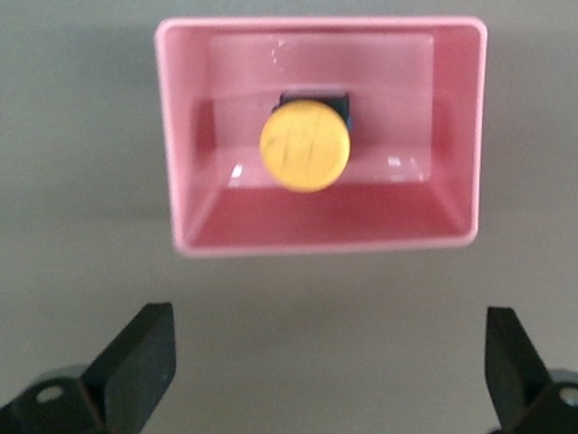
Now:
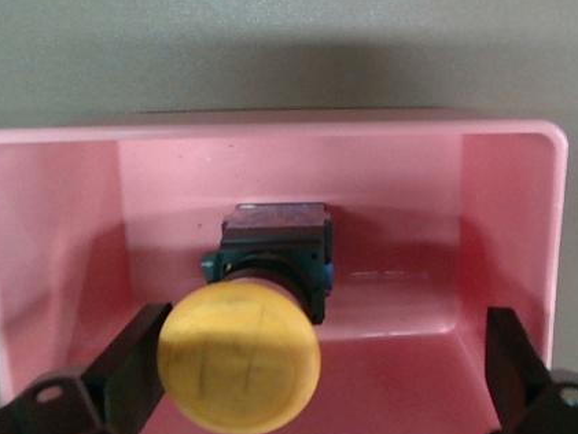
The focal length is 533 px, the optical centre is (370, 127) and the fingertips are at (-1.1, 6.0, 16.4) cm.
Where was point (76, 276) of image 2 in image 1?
[195, 126]
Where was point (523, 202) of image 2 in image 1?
[462, 74]
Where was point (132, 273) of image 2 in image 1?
[218, 135]
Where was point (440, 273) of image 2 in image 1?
[419, 140]
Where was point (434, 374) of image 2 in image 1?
[416, 199]
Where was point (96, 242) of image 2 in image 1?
[202, 107]
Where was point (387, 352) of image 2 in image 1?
[387, 189]
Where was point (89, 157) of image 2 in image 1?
[201, 50]
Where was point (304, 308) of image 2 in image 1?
[341, 118]
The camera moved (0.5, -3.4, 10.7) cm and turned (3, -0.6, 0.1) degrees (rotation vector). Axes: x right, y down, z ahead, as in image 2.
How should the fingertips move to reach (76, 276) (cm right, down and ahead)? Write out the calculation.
Match in image 1: (195, 126)
Lens distortion: small
Corrected for the turn = (195, 126) rotated by (-3, 0.6, -0.1) degrees = (201, 154)
Shift in x = 201 - 76 = 125 px
Pixels from centre = 201 - 370 = -169 px
Depth = (focal length · move right - pixels from centre · move ahead) / shift = (533 · 0.5 - (-169) · 10.7) / 125 = (266.5 - (-1808.3)) / 125 = 2074.8 / 125 = 16.6 cm
Right of the camera ≈ -9.3 cm
Down from the camera ≈ 4.7 cm
Offset = (right, down, depth) - fingertips = (-9.3, 4.7, 16.6) - (-1.1, 6.0, 16.4) = (-8.2, -1.3, 0.2) cm
Between the fingers? no
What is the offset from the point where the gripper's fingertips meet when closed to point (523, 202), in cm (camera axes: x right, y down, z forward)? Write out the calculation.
Match in image 1: (462, 74)
Lens distortion: small
Corrected for the turn = (462, 74) rotated by (-3, 0.6, -0.1) degrees = (467, 102)
Shift in y = 102 - 202 = -100 px
Pixels from centre = 102 - 127 = -25 px
Depth = (focal length · move down - pixels from centre · move ahead) / shift = (533 · (-3.4) - (-25) · 10.7) / (-100) = (-1812.2 - (-267.5)) / (-100) = -1544.7 / (-100) = 15.4 cm
Right of the camera = (x - centre x) · depth / focal length = (523 - 370) · 15.4 / 533 = 4.4 cm
Down from the camera = (y - centre y) · depth / focal length = (202 - 127) · 15.4 / 533 = 2.2 cm
Offset = (right, down, depth) - fingertips = (4.4, 2.2, 15.4) - (-1.1, 6.0, 16.4) = (5.5, -3.8, -1.0) cm
Between the fingers? no
